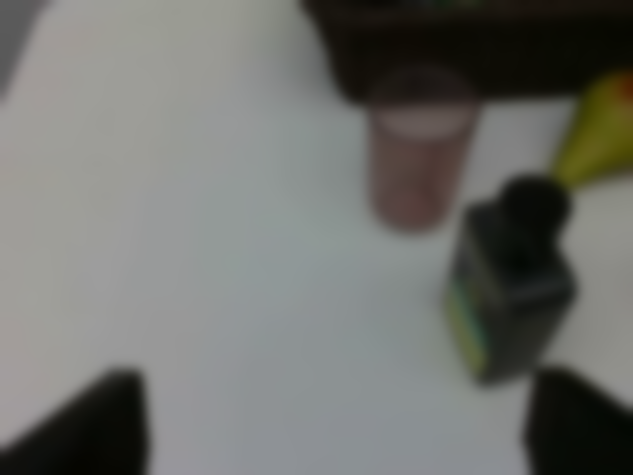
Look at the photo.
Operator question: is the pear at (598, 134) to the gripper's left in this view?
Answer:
nope
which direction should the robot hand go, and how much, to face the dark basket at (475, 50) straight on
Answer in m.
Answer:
0.107 right, 0.032 up
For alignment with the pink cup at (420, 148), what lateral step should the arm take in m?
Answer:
0.053 right
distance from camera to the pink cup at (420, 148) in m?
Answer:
0.337
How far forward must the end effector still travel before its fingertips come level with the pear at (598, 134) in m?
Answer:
0.291
